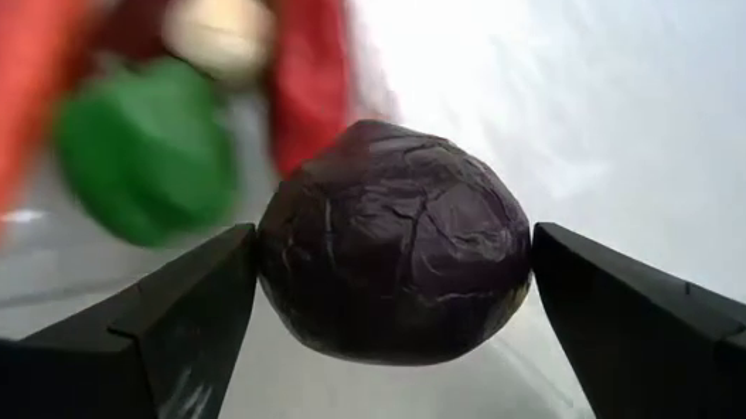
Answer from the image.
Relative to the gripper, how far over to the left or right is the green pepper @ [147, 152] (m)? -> 0.088 m left.
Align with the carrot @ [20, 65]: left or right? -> Left.
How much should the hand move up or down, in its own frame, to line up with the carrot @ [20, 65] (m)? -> 0.028 m up.
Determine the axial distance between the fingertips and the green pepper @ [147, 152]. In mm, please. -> 71 mm.
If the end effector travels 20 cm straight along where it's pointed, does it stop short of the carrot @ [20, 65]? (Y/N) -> N.
